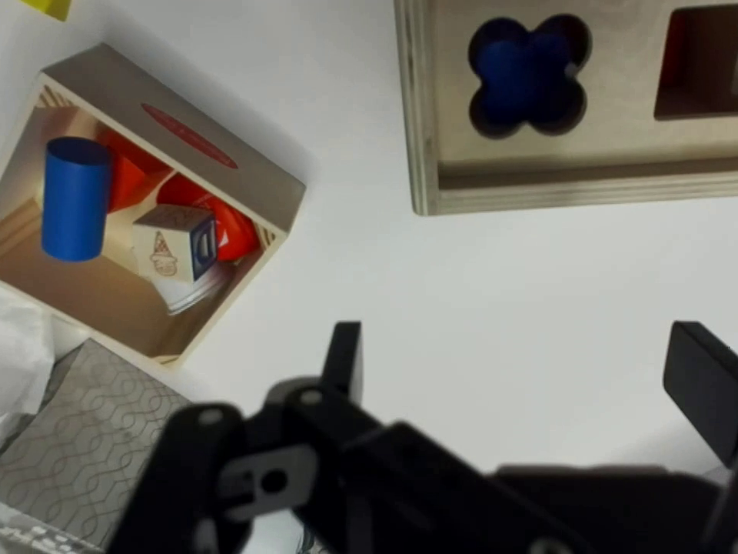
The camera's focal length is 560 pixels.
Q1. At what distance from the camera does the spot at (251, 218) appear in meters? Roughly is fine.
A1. 0.29

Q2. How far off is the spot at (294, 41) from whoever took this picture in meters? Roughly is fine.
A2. 0.30

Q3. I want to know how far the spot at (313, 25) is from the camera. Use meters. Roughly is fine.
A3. 0.30

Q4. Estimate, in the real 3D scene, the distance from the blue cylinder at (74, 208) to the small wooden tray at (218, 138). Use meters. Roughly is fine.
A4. 0.08

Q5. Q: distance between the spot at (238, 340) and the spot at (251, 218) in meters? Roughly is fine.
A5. 0.16

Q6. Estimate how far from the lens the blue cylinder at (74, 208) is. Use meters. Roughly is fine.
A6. 0.30

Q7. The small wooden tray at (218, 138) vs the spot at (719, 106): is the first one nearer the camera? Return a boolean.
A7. False

